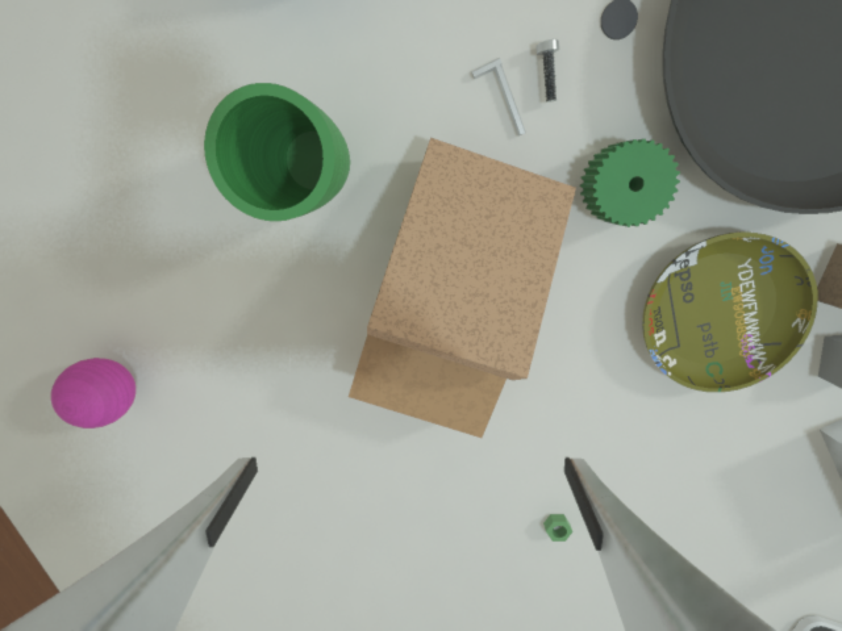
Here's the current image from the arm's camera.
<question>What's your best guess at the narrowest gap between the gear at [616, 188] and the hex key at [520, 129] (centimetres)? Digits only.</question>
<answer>3.9</answer>
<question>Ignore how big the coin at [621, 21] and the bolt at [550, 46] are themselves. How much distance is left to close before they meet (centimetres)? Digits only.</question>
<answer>2.4</answer>
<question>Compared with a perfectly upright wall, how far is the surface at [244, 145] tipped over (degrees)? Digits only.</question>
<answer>3</answer>
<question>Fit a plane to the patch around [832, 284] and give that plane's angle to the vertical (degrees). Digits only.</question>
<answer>0</answer>
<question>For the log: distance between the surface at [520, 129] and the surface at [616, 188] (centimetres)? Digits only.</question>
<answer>6.0</answer>
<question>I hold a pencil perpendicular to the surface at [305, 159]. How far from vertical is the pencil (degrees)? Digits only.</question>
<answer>0</answer>
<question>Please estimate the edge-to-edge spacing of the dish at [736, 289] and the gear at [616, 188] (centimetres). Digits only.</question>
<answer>2.8</answer>
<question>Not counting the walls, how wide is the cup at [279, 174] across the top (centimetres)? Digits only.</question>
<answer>4.5</answer>
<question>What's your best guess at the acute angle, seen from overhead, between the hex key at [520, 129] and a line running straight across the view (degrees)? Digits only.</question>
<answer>66</answer>
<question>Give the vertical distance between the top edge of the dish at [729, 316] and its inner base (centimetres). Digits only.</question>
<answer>1.3</answer>
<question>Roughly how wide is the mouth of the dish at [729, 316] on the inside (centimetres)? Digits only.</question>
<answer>9.0</answer>
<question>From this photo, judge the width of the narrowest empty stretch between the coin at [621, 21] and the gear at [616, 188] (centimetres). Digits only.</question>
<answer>5.0</answer>
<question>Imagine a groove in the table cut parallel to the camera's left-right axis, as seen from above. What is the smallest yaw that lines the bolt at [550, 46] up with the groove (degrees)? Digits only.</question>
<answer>81</answer>
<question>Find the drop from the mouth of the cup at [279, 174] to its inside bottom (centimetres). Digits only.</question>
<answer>7.2</answer>
